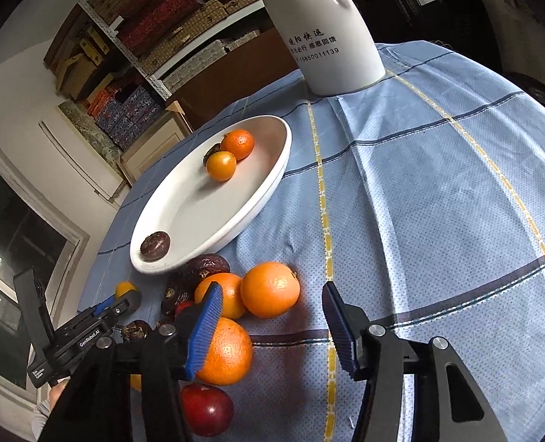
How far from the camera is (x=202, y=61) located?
0.937 m

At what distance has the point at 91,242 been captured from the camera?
1060 mm

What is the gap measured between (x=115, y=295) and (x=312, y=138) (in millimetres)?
318

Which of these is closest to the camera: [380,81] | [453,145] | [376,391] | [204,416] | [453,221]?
[376,391]

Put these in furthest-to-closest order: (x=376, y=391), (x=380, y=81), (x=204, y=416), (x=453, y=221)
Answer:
(x=380, y=81) → (x=453, y=221) → (x=204, y=416) → (x=376, y=391)

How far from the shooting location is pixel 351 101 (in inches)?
10.56

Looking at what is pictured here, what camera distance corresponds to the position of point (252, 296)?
133 millimetres

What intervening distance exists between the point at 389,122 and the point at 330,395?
0.251 m

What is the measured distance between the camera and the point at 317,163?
22.4 centimetres

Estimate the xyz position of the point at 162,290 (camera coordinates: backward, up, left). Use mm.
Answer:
(-231, -79, 127)

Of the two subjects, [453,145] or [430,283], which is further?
[453,145]

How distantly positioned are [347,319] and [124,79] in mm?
1902

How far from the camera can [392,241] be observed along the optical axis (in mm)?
133

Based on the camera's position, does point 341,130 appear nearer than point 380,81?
Yes

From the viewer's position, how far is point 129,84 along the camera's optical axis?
3.794 feet

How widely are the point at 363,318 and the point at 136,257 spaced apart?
10.23 inches

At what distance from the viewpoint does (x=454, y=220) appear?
4.49 inches

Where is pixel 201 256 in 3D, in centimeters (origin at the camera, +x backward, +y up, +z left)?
(-17.1, -2.8, 5.6)

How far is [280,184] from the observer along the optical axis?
0.231 metres

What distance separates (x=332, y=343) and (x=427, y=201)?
115 millimetres

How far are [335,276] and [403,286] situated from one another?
0.151ft

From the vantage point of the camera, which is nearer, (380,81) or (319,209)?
(319,209)

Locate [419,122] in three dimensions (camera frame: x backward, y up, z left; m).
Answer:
(-0.181, 0.103, -0.150)
